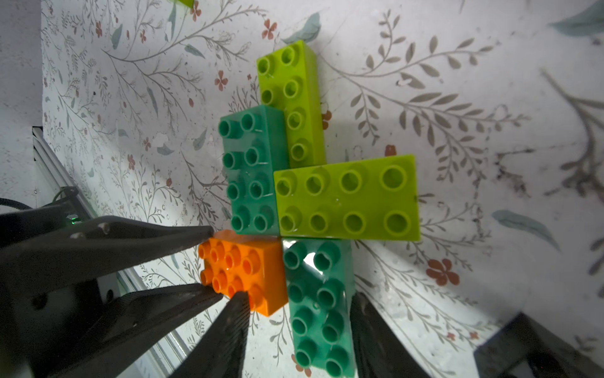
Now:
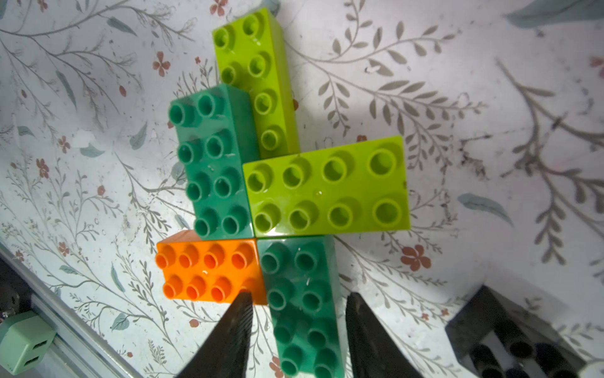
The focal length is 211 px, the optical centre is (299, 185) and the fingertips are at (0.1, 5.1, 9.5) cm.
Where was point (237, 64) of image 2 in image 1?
[275, 87]
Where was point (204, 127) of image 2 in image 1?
[244, 139]
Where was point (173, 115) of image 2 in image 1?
[222, 128]
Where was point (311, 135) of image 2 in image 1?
[341, 143]
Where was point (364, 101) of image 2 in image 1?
[394, 112]
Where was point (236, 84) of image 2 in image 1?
[273, 104]
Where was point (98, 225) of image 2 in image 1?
[164, 210]
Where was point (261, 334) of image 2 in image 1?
[286, 325]
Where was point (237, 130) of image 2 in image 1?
[271, 142]
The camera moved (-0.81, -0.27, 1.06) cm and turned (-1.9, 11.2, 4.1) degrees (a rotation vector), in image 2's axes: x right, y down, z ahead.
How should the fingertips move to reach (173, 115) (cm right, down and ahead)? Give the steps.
Same point in image 1: (222, 128)
Lens distortion: small
With the camera's turn undone = (222, 128) rotated by (1.9, -11.2, -4.1) degrees = (165, 122)
Shift in x = 165 - 173 = -8 px, too small to triangulate
Depth: about 9.4 cm
Right of the camera: about -5.6 cm
Down from the camera: about -2.9 cm
Offset = (right, down, depth) - fingertips = (-5.6, -2.9, 9.4) - (0.1, 5.1, 9.5) = (-5.7, -8.0, -0.1) cm
Would closing now pinch that exact spot? no
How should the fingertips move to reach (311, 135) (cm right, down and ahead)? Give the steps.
Same point in image 1: (341, 143)
Lens distortion: small
With the camera's turn undone = (341, 143) rotated by (1.9, -11.2, -4.1) degrees = (296, 135)
Shift in x = 296 - 311 = -15 px
Pixels from centre = 296 - 299 = -3 px
Depth = (focal length * move right - pixels from centre * move ahead) / shift = (211 * (-0.81) - (-3) * 1.06) / (-15) = (-170.91 - (-3.18)) / (-15) = -167.73 / (-15) = 11.2 cm
Right of the camera: about 0.6 cm
Down from the camera: about -2.4 cm
Offset = (right, down, depth) - fingertips = (0.6, -2.4, 11.2) - (0.1, 5.1, 9.5) = (0.5, -7.5, 1.7) cm
Would closing now pinch that exact spot? no
